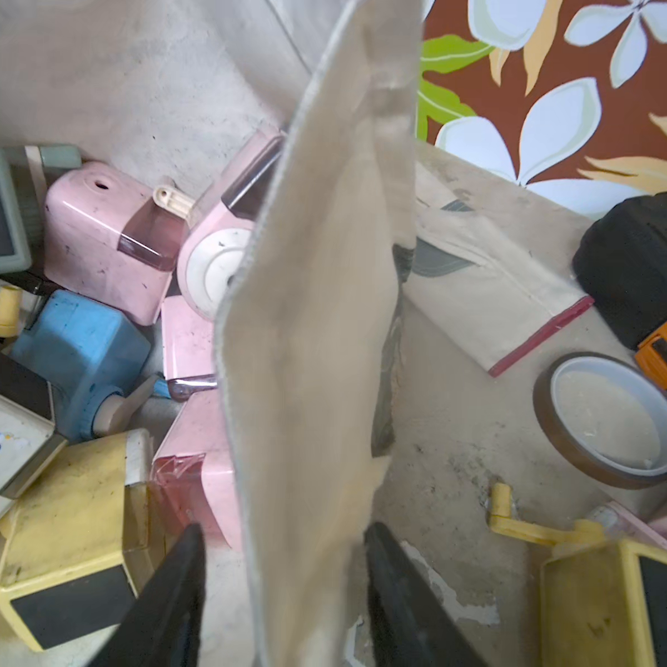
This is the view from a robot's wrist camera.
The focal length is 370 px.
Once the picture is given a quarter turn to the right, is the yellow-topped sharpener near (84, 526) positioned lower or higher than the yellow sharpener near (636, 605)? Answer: higher
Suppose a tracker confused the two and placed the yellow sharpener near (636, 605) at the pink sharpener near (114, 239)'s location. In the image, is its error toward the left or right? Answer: left
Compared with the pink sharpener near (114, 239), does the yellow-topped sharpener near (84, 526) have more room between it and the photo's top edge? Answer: yes
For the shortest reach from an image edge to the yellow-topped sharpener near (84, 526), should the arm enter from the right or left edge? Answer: left
